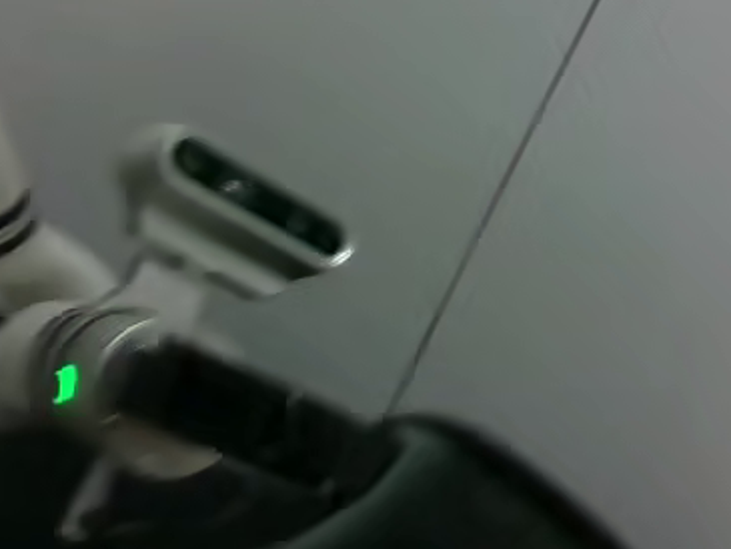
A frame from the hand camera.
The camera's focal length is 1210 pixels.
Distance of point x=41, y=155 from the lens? ~74 centimeters
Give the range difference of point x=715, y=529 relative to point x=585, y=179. ~12 centimeters
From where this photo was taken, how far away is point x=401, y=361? ~82 centimeters
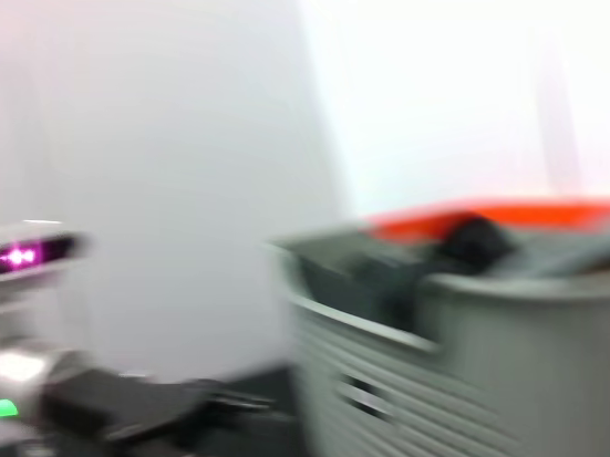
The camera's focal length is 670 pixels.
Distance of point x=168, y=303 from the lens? ~85 centimeters
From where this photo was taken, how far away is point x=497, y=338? ~31 centimeters
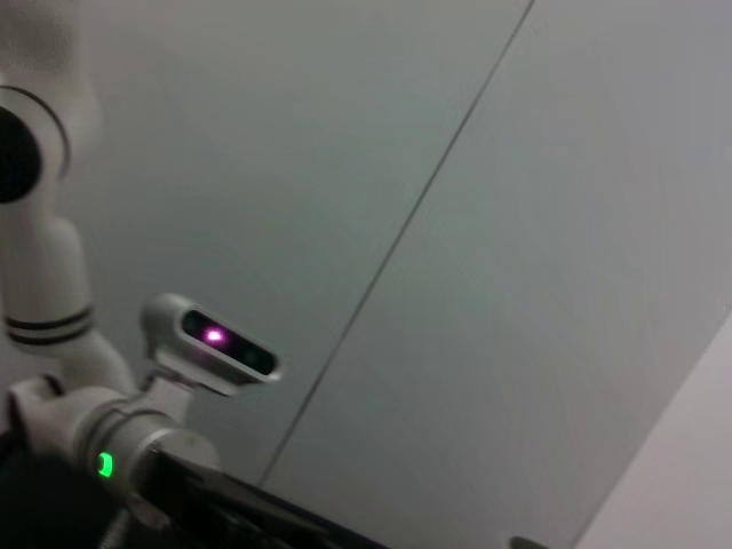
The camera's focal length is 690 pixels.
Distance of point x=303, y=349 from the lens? ~79 centimeters
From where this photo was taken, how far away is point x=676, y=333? ~85 centimeters
